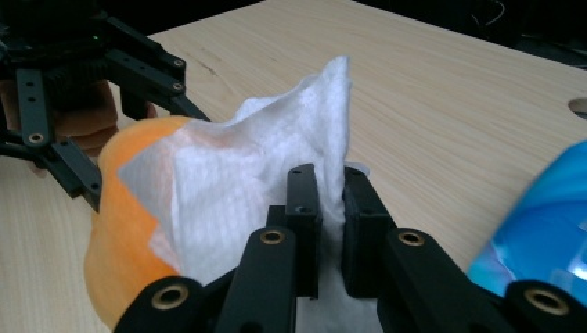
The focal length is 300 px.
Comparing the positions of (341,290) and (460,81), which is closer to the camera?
(341,290)

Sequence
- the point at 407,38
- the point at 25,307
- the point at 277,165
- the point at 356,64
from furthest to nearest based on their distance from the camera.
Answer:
the point at 407,38 → the point at 356,64 → the point at 25,307 → the point at 277,165

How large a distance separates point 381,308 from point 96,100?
22.4cm

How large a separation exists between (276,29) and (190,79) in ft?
0.615

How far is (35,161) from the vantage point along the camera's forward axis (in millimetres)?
144

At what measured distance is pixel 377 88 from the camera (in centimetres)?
35.7

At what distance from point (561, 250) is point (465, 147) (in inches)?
6.02

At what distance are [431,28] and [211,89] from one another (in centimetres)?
35.7

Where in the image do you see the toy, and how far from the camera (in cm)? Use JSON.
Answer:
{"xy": [118, 250], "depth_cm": 10.3}

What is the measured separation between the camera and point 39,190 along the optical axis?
0.267 m

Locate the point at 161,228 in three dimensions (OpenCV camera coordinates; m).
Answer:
(-0.046, 0.021, 0.104)

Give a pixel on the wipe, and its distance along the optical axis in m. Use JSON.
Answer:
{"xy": [242, 172], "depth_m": 0.120}

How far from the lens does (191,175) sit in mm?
114

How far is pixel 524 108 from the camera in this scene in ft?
1.029

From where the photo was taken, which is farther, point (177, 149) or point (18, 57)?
point (18, 57)

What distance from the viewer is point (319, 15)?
0.537 metres

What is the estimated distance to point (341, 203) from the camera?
8.9 cm

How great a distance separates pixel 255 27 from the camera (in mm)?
514

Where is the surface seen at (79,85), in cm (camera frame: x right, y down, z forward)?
(-12.8, -4.9, 17.9)
